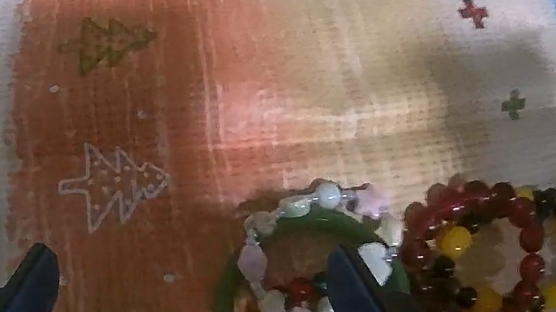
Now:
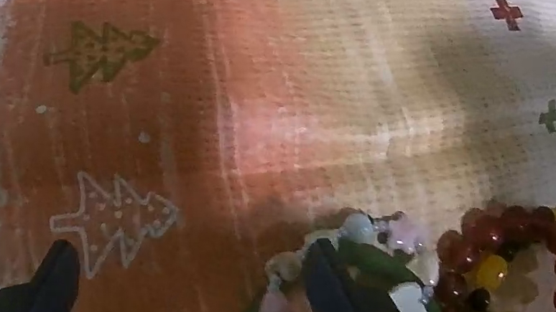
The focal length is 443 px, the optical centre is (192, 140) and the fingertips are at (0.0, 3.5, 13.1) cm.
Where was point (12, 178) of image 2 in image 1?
[27, 148]
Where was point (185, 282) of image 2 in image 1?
[175, 239]
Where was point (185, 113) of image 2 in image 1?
[177, 96]
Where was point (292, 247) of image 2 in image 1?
[268, 208]
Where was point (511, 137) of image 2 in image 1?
[474, 122]
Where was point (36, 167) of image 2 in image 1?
[48, 139]
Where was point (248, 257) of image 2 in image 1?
[230, 218]
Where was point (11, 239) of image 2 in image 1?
[24, 200]
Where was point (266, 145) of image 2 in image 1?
[247, 124]
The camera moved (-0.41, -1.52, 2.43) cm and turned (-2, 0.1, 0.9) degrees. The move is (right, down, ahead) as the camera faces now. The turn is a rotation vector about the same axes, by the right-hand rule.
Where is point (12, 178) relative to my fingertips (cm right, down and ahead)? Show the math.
In image 1: (27, 148)
Lens distortion: significant, but it mostly cancels in the depth
With the camera's turn undone = (27, 148) rotated by (2, -0.1, -0.9) degrees = (26, 135)
Parallax in y = 135 - 178 = -43 px
Pixels from centre = 135 - 140 = -5 px
Depth = (focal length * move down - pixels from centre * move ahead) / parallax = (443 * (-1.52) - (-5) * 2.43) / (-43) = (-673.36 - (-12.15)) / (-43) = -661.21 / (-43) = 15.4 cm
Right of the camera ≈ -6.7 cm
Down from the camera ≈ 1.4 cm
Offset = (right, down, depth) - fingertips = (-6.7, 1.4, 15.4) - (0.0, 3.5, 13.1) = (-6.7, -2.1, 2.3) cm
Would the fingertips close on that exact spot? no
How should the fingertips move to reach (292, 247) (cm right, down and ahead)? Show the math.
In image 1: (268, 208)
Lens distortion: small
With the camera's turn undone = (268, 208) rotated by (2, -0.1, -0.9) degrees = (268, 191)
Parallax in y = 191 - 247 = -56 px
Pixels from centre = 191 - 140 = 51 px
Depth = (focal length * move down - pixels from centre * move ahead) / parallax = (443 * (-1.52) - 51 * 2.43) / (-56) = (-673.36 - 123.93) / (-56) = -797.29 / (-56) = 14.2 cm
Right of the camera ≈ 3.4 cm
Down from the camera ≈ 3.6 cm
Offset = (right, down, depth) - fingertips = (3.4, 3.6, 14.2) - (0.0, 3.5, 13.1) = (3.4, 0.1, 1.1) cm
Would the fingertips close on that exact spot? maybe
